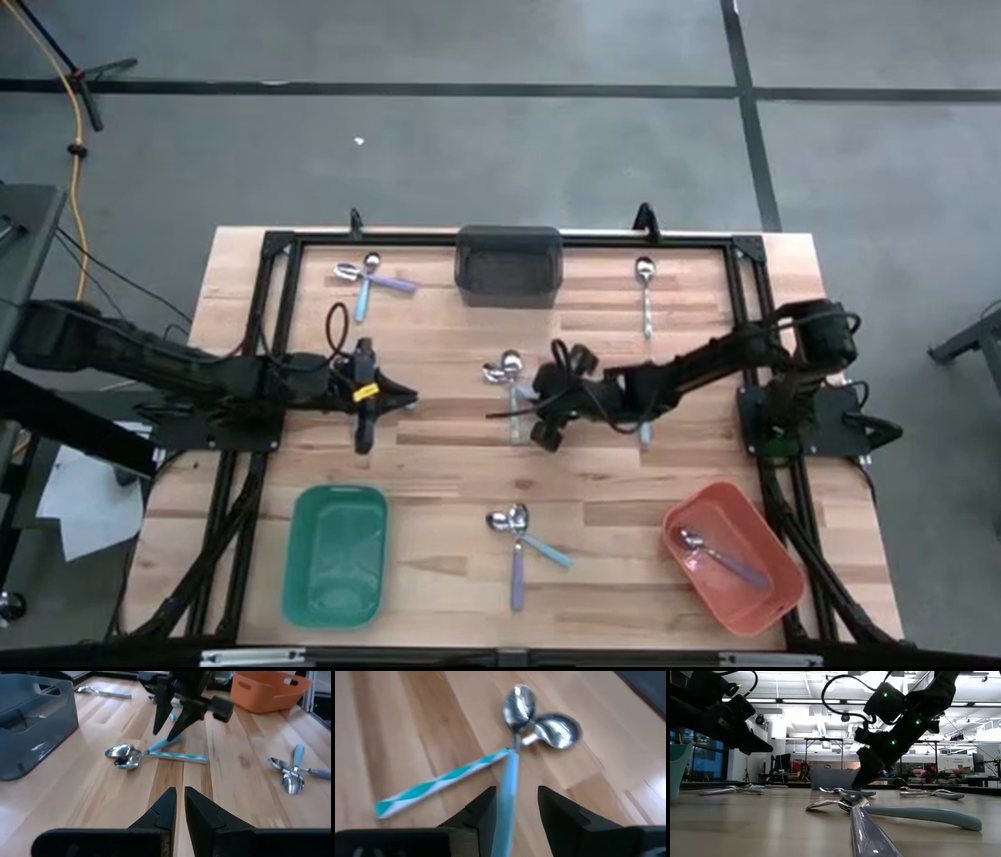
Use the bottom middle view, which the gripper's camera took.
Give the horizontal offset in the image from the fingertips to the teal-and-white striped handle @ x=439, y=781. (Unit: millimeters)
It comes to 58 mm left.

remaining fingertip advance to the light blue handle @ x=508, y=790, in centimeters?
It's 1.3 cm.

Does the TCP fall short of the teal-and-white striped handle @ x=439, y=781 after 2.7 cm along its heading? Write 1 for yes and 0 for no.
0

